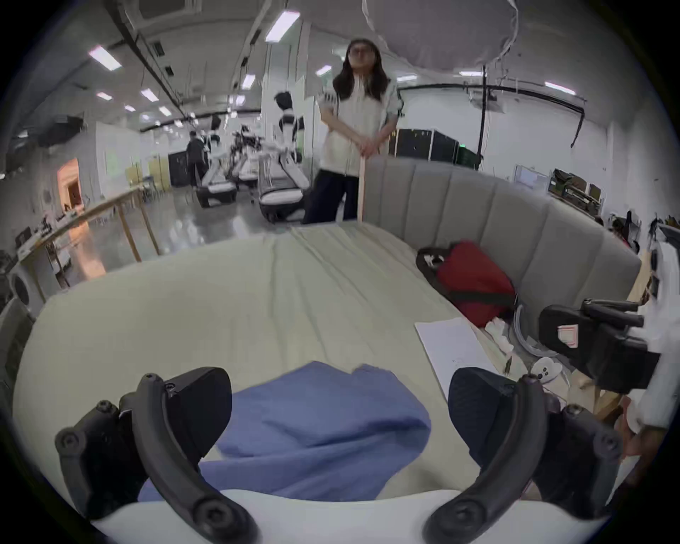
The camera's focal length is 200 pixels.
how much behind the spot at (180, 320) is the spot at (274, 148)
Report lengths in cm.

137.9cm

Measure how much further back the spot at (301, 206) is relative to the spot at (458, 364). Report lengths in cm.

188.3cm

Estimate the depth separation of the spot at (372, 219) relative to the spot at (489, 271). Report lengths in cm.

55.0cm

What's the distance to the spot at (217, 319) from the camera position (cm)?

40.9cm

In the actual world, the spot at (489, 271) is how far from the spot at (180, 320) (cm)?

77.7cm

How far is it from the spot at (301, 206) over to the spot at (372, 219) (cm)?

148.4cm

